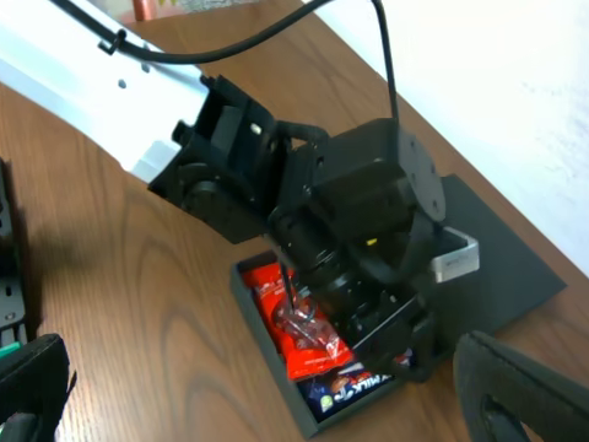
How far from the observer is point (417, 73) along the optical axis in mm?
826

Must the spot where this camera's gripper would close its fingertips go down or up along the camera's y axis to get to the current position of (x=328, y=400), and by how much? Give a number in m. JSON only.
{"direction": "down", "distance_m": 0.145}

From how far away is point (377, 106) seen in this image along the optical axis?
807 mm

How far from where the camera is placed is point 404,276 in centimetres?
29.2

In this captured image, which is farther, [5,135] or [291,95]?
[291,95]

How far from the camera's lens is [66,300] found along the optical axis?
0.494m

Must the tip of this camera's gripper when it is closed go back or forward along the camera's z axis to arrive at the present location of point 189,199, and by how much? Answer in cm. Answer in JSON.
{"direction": "forward", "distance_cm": 14.5}

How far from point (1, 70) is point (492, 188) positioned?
0.717 meters

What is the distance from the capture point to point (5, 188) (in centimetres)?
56.4

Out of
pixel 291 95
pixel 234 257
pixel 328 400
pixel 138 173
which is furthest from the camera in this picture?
pixel 291 95

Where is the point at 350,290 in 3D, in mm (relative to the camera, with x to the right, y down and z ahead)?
(41, 51, 300)

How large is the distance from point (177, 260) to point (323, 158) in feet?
1.177

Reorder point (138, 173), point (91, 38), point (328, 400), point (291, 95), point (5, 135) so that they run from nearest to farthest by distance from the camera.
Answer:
point (91, 38), point (138, 173), point (328, 400), point (5, 135), point (291, 95)

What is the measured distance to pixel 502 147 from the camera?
718 millimetres

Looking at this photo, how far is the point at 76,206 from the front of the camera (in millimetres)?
578

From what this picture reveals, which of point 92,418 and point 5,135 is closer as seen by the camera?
point 92,418

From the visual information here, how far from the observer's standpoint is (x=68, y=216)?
0.566 m

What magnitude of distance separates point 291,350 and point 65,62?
340 mm

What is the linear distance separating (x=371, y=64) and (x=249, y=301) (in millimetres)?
685

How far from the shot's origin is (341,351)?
1.396 feet

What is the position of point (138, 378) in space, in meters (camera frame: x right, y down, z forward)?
(-0.185, 0.187, 0.455)

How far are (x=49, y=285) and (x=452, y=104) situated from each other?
2.444 ft

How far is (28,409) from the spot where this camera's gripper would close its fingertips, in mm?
50

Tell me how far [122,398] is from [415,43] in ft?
2.611

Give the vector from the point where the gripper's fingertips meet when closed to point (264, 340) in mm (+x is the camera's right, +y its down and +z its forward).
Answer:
(-25, 101, 355)

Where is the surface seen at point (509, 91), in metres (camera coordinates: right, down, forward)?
(0.347, -0.210, 0.677)

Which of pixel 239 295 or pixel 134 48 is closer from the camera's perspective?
pixel 134 48
